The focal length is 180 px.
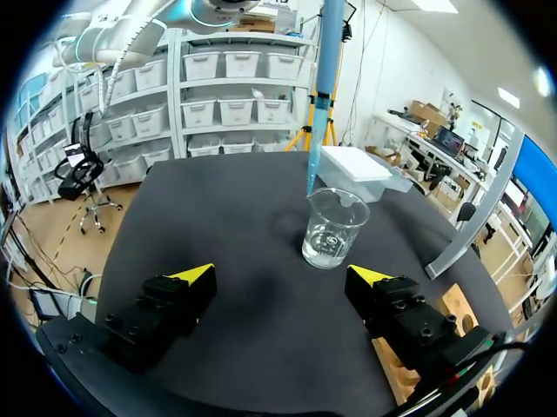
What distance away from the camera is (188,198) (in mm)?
296

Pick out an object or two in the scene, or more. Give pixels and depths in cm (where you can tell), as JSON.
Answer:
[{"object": "wooden block", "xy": [457, 308]}, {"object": "tip box", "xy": [357, 169], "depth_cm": 29.9}, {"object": "beaker", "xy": [332, 228]}]

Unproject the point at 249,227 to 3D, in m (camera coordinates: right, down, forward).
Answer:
(-0.047, 0.035, 0.260)

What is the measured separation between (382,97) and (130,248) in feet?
9.74

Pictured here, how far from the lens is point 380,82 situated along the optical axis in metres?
1.89

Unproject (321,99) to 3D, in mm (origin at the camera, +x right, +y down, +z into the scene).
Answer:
(21, -55, 86)

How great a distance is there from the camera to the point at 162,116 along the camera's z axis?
119.7 centimetres

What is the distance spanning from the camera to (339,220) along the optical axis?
7.45 inches

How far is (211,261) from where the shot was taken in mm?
206

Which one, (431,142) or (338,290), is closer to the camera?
(338,290)

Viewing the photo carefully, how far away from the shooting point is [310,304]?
0.578 ft

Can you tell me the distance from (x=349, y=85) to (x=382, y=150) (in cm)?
103.0

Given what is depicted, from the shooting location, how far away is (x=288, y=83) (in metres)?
1.33

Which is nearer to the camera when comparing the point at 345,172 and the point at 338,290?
the point at 338,290

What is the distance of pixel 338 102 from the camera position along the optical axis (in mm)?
1988

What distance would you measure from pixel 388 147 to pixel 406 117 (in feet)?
2.72

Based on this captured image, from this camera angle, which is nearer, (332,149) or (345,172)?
(345,172)

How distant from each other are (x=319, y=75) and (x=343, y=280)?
212mm
